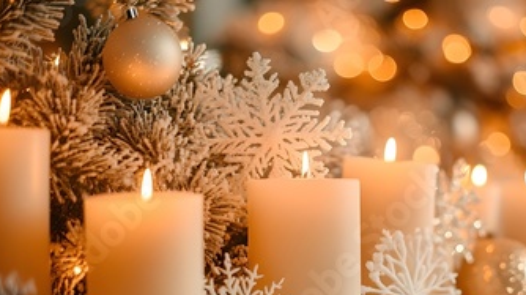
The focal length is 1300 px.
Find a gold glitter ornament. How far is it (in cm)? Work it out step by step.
Position in the image: (142, 57)
Opposite edges: (134, 8), (145, 98)
Size in pixels = sqrt((145 - 134)^2 + (98 - 8)^2) = 91 px
Actual size ≈ 6.9 cm
Depth = focal length * actual size / size in pixels = 1300 * 6.9 / 91 = 98.6 cm
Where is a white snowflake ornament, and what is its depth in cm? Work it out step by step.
Position in the image: (281, 123)
Opposite edges: (266, 59), (282, 175)
Size in pixels = sqrt((282 - 266)^2 + (175 - 59)^2) = 117 px
Actual size ≈ 10.0 cm
Depth = focal length * actual size / size in pixels = 1300 * 10.0 / 117 = 111.1 cm
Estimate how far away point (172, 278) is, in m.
0.93
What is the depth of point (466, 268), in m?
1.26
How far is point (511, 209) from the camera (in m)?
1.43
